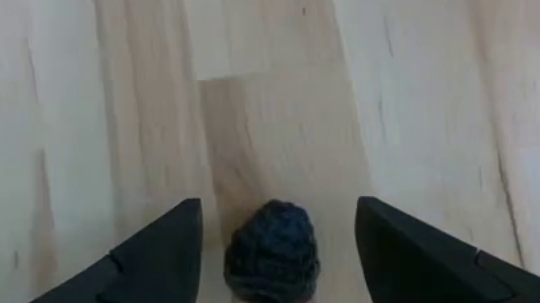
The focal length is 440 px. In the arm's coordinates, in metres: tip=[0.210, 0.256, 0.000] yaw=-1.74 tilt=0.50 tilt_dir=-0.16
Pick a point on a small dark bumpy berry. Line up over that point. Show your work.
Small dark bumpy berry: pixel (272, 267)
Going straight down, the gripper lands at: (290, 222)
Gap right in the image ≈ -0.005 m
Gap up in the image ≈ -0.010 m
Image right, in the arm's axes = (cos(yaw), sin(yaw)) = (cos(-1.74), sin(-1.74)) = (-0.168, -0.986)
Image up, in the arm's axes = (-sin(yaw), cos(yaw)) = (0.986, -0.168)
Move = gap right × image right + gap up × image up = -0.005 × (-0.168, -0.986) + (-0.010) × (0.986, -0.168) = (-0.009, 0.007) m
New position = tip + move = (0.210, 0.256) + (-0.009, 0.007) = (0.201, 0.263) m
Length of the move = √((-0.009)² + 0.007²) = 0.011 m
Already lined up (within 0.02 m)? 0.011 < 0.02, so yes
